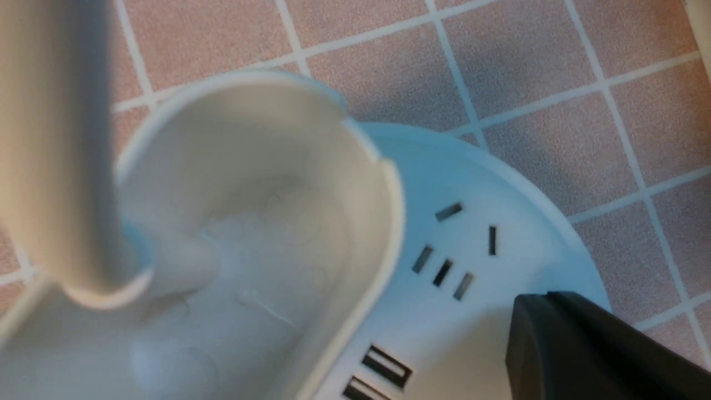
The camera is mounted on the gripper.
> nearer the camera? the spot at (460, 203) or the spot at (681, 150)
the spot at (460, 203)
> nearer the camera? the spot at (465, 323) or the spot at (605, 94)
the spot at (465, 323)
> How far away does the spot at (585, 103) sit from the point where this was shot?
roughly 15.4 centimetres
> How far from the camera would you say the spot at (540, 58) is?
roughly 15.2 centimetres
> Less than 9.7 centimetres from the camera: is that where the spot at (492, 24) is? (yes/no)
no
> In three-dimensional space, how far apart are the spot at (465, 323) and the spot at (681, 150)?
roughly 9.7 centimetres
